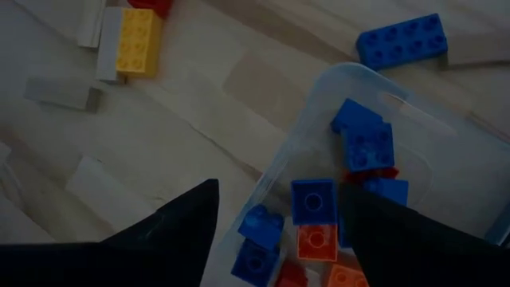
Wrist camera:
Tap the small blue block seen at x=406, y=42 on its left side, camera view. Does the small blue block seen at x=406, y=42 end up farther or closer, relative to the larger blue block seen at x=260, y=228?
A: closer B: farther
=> B: farther
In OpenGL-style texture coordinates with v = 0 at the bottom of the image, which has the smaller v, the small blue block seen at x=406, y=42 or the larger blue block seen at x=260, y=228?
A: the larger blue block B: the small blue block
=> A: the larger blue block
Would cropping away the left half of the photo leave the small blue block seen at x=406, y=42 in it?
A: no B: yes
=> B: yes
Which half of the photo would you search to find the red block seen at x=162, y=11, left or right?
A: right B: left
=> B: left
